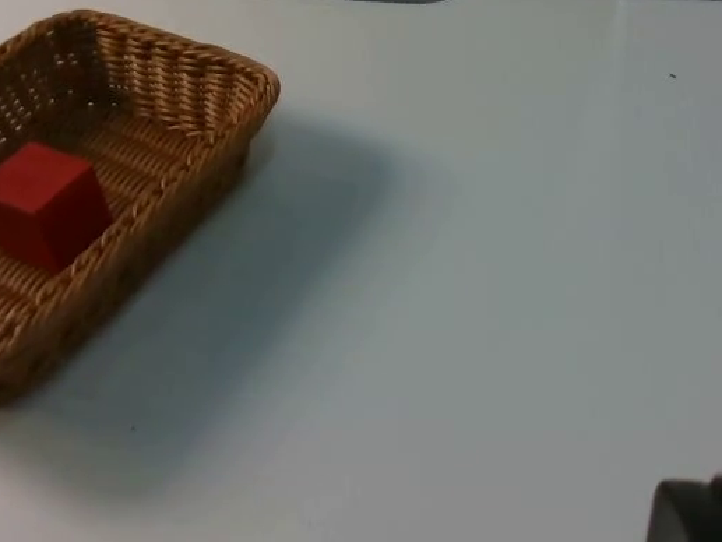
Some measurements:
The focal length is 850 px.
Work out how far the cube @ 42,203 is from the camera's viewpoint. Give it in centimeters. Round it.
50 centimeters
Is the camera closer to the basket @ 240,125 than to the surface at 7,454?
no
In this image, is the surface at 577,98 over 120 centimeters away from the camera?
no
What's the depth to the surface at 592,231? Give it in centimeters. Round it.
55 centimeters
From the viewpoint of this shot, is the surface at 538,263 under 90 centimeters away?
yes
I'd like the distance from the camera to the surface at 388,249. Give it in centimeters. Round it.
55 centimeters
